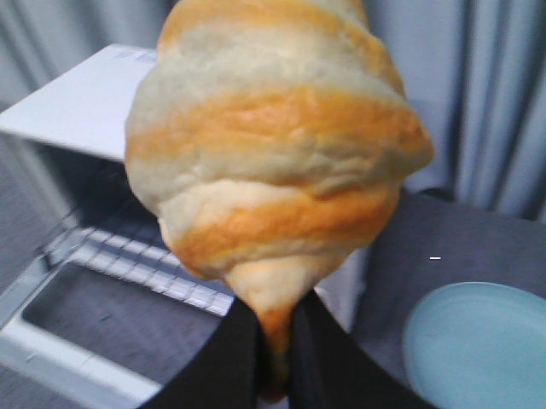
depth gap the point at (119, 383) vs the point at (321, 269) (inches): 10.9
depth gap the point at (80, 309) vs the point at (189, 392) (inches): 16.0
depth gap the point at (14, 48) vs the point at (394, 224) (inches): 5.8
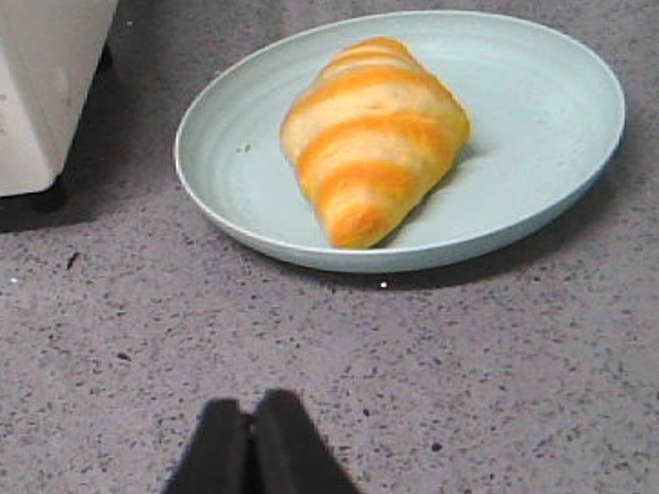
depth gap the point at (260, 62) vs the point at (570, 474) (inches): 7.5
